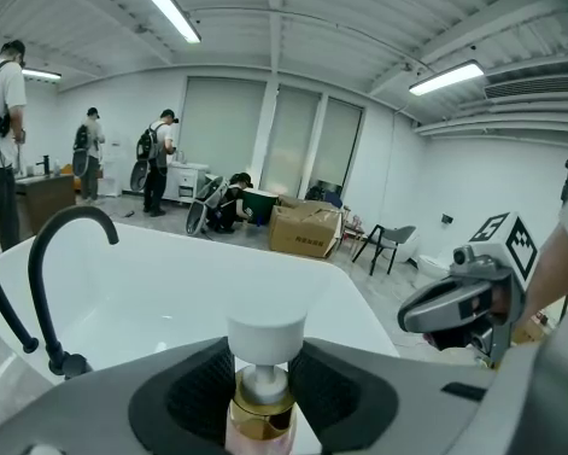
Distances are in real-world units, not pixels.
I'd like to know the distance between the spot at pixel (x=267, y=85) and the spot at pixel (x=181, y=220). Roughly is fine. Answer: The distance is about 286 cm.
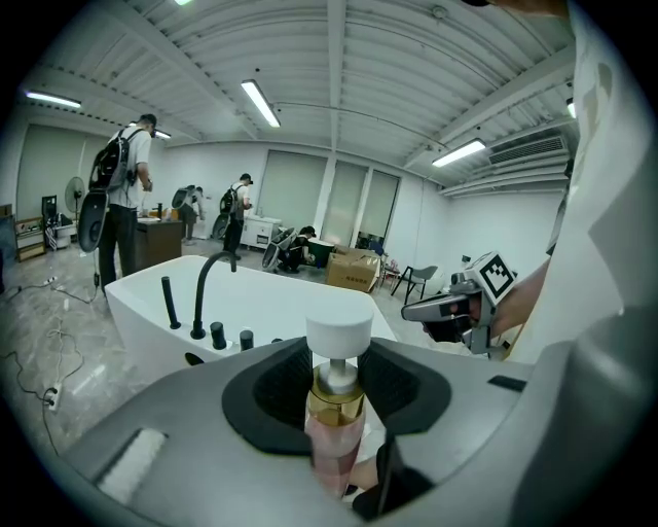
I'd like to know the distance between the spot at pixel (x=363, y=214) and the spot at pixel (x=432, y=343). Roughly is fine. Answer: The distance is about 311 cm.
